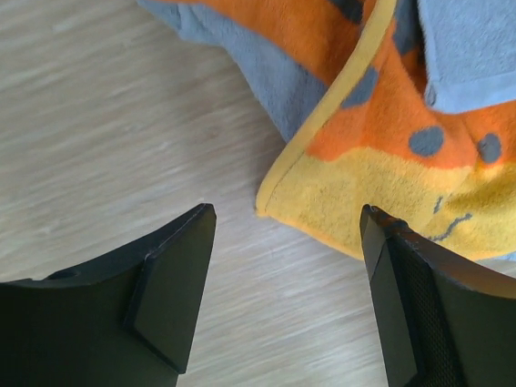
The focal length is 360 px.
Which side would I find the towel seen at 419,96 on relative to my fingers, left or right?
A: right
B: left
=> A
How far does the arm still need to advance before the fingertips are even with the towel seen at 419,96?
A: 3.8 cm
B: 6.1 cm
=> B
